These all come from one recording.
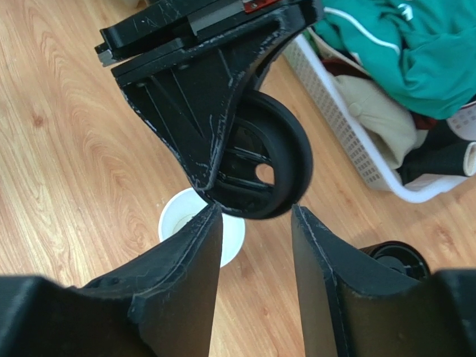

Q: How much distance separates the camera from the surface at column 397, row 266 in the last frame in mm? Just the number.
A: 429
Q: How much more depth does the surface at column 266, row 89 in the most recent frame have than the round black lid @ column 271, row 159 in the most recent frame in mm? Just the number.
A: 339
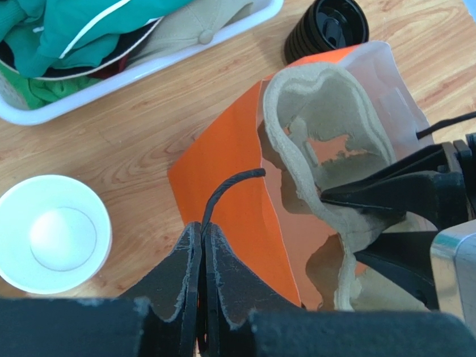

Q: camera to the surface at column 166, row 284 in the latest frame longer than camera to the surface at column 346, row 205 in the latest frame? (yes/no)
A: no
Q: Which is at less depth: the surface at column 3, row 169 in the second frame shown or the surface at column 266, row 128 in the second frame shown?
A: surface at column 266, row 128 in the second frame shown
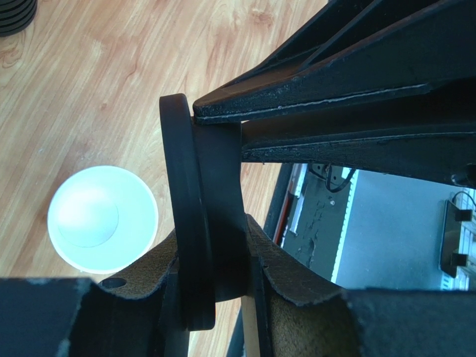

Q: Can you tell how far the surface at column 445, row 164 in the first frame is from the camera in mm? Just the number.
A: 419
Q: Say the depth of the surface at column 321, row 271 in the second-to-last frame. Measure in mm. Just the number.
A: 221
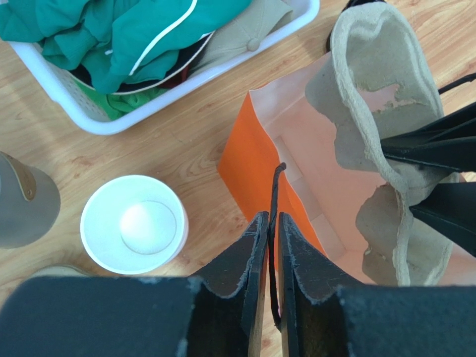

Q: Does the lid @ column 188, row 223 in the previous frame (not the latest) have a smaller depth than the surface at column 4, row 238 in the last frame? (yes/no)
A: yes
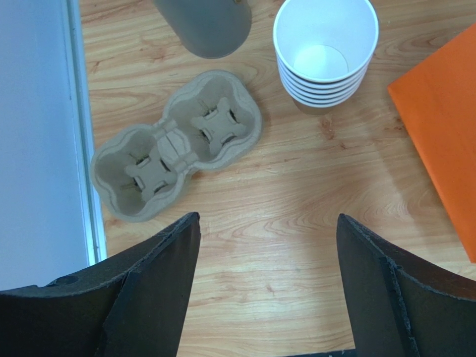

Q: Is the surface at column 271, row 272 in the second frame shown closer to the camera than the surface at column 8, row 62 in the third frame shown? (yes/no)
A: yes
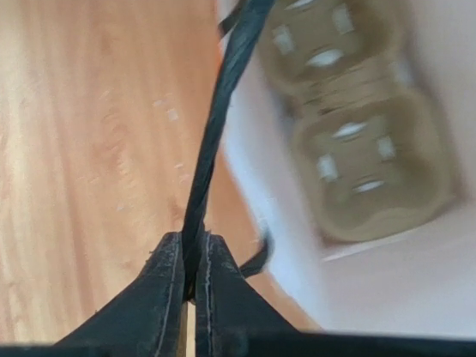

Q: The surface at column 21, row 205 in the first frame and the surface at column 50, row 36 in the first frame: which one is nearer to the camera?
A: surface at column 21, row 205 in the first frame
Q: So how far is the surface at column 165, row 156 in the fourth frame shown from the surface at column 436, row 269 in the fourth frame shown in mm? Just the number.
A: 365
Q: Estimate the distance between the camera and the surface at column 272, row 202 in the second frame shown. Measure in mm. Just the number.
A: 217
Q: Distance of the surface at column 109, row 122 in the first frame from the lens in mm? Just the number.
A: 490
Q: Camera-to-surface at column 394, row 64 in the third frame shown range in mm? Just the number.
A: 77
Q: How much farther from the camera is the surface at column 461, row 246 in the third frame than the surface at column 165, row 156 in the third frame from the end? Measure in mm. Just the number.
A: 303
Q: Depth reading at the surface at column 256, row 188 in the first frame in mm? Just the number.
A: 218
